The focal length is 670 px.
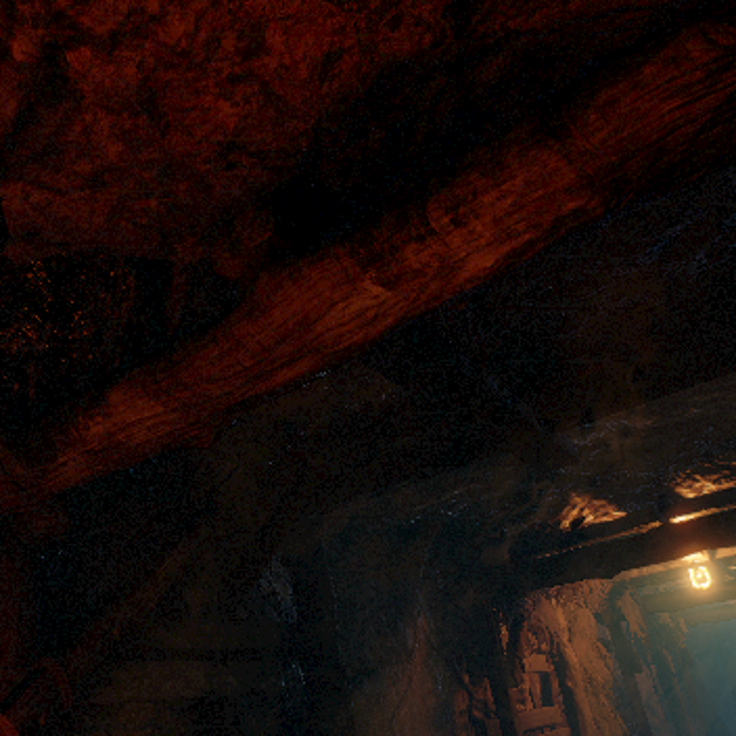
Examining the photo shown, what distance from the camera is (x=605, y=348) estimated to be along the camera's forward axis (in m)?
3.97

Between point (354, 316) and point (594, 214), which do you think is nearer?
point (594, 214)

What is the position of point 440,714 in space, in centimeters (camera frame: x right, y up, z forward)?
(78, -381, 697)

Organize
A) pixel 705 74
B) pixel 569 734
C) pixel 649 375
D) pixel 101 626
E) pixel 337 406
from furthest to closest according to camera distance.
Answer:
pixel 569 734
pixel 337 406
pixel 649 375
pixel 101 626
pixel 705 74

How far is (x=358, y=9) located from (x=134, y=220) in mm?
1138

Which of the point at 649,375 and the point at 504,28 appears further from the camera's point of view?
the point at 649,375

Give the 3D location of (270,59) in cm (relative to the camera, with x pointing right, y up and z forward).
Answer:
(-31, 93, 221)

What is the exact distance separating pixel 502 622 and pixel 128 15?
8635mm

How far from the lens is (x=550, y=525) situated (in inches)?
320

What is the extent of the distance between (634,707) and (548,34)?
43.6ft

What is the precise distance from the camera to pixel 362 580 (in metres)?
6.71

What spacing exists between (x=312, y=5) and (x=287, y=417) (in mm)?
2814

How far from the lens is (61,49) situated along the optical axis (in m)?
2.11

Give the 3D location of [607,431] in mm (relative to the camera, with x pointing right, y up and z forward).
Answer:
(1985, -584, 5817)

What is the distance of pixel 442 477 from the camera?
624cm

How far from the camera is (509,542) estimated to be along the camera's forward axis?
8237 mm

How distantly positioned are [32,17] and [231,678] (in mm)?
3858

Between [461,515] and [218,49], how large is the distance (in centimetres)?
621

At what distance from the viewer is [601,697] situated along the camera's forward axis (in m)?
10.2

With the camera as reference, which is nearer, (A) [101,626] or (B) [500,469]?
(A) [101,626]

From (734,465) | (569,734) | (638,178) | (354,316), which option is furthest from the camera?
(569,734)

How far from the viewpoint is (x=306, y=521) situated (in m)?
5.36

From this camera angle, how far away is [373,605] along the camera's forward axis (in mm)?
6655
